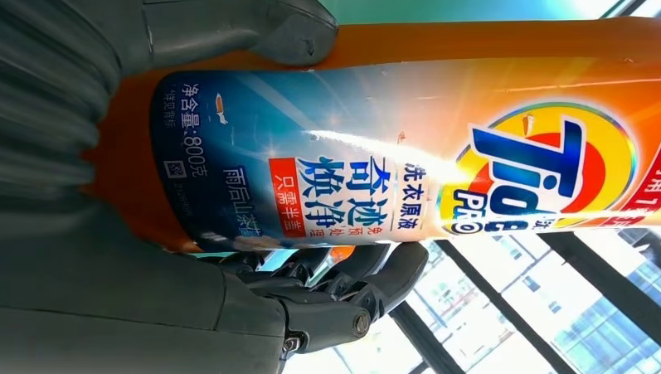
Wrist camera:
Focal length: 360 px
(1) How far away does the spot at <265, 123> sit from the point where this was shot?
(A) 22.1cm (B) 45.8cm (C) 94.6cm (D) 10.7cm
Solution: D
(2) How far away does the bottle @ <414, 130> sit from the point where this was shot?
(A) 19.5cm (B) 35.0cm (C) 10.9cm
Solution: C
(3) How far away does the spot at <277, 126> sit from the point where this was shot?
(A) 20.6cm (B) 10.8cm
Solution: B
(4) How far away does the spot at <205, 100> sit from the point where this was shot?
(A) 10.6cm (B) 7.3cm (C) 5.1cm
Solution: A
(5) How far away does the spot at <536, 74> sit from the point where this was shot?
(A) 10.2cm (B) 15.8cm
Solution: A
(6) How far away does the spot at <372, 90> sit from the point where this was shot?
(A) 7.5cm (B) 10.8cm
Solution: B
